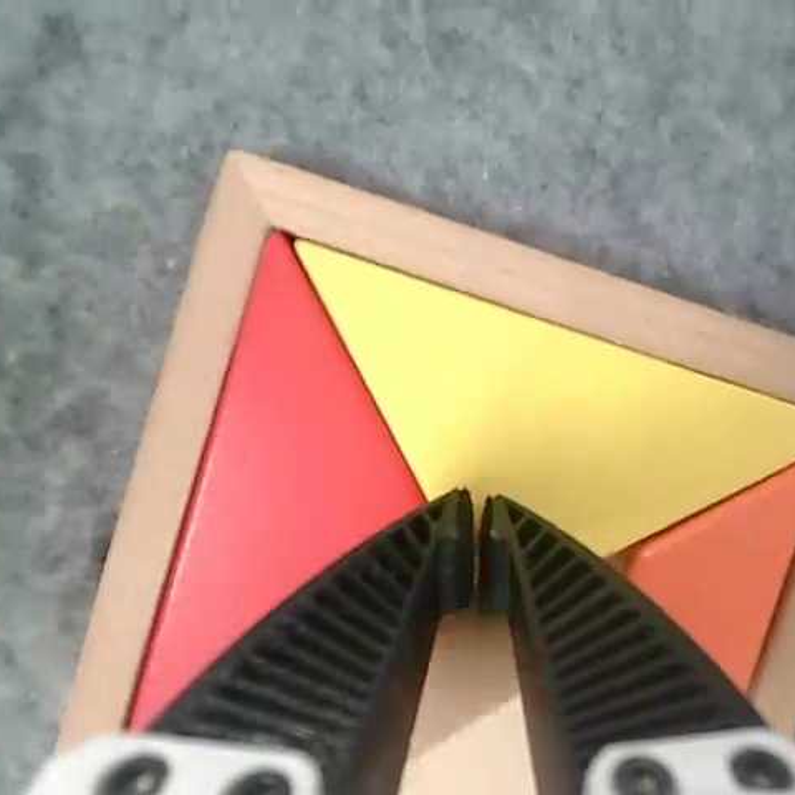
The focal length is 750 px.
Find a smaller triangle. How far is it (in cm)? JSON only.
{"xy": [713, 570], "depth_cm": 13.5}
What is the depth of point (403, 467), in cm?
13.2
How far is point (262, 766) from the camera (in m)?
0.072
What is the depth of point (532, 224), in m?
0.135
